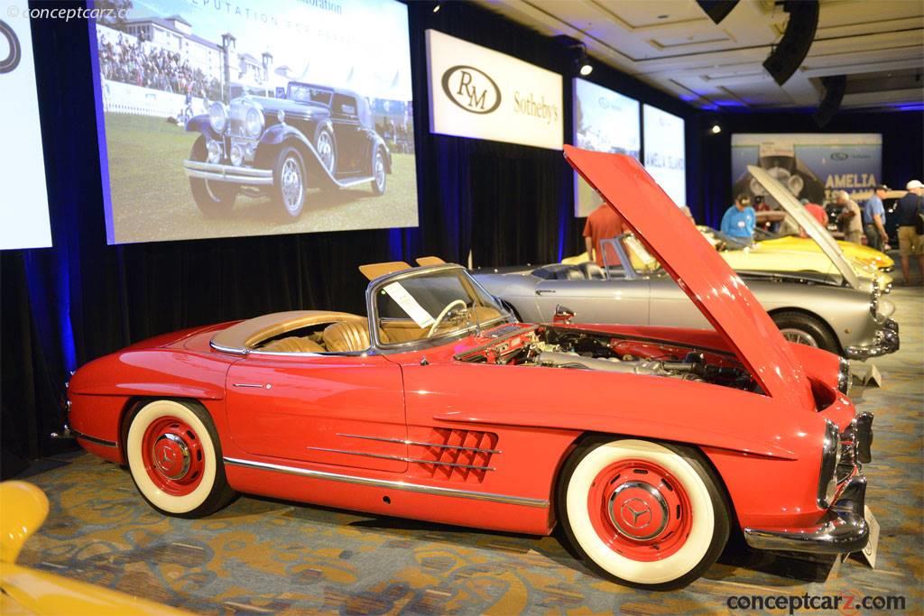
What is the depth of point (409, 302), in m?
3.197
